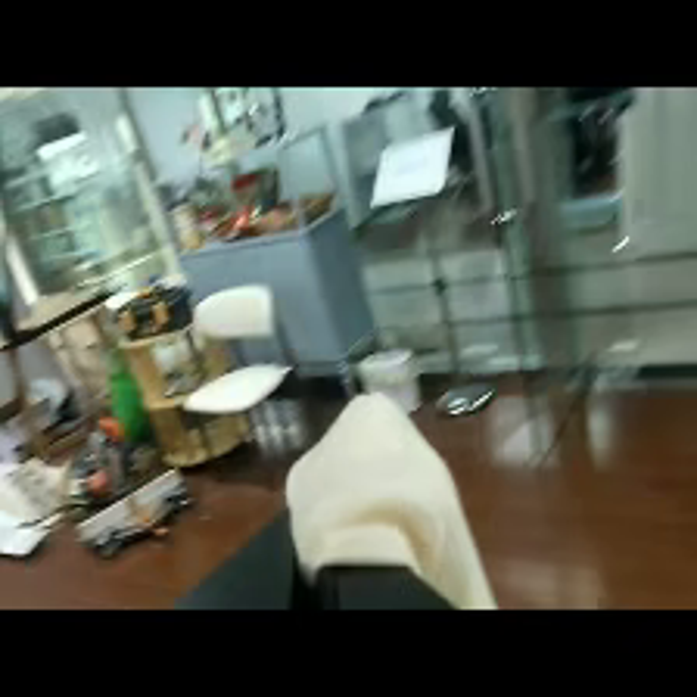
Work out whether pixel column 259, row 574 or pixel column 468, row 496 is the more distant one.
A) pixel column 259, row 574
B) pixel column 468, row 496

B)

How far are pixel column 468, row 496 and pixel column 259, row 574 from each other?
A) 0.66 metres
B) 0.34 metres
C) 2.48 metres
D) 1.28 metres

C)

